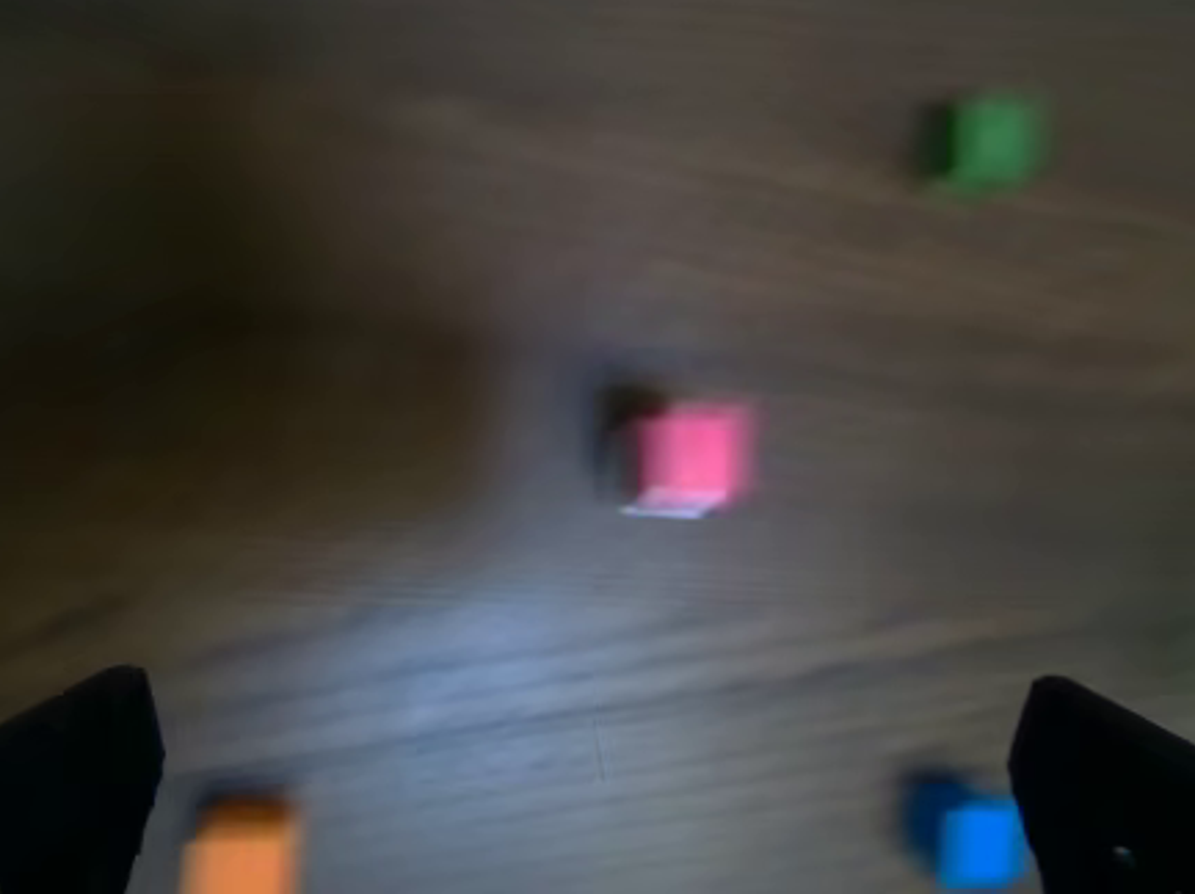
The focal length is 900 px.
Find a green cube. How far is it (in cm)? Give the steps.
Location: (986, 142)
Opposite edges: (992, 95), (992, 191)
Size in the image = 191 - 95 = 96 px
True size ≈ 3.4 cm
Depth = focal length · true size / size in the image = 900 · 3.4 / 96 = 31.9 cm
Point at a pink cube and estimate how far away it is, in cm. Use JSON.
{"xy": [691, 453], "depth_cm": 26.3}
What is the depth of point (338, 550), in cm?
27.6
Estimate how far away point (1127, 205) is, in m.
0.35
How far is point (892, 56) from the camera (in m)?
0.34
